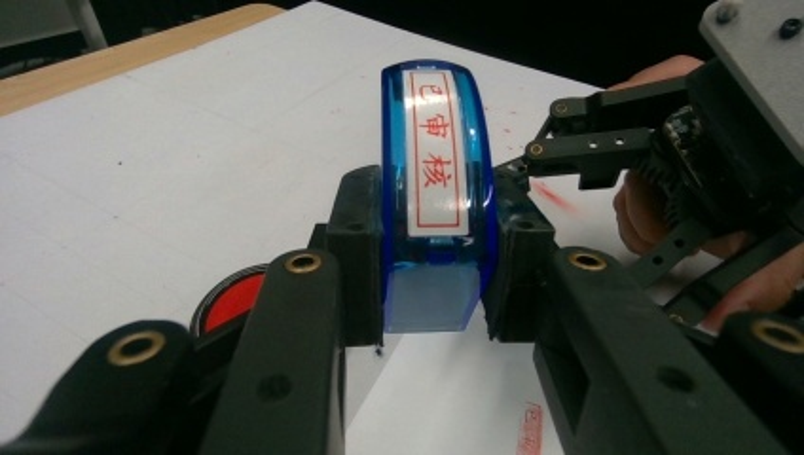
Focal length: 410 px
Could you tell me how long the translucent blue stamp at pixel <438, 222> is in the real world?

It comes to about 2.7in.

teleop here, will the translucent blue stamp at pixel <438, 222> fit between the pads at 2in open?

Yes.

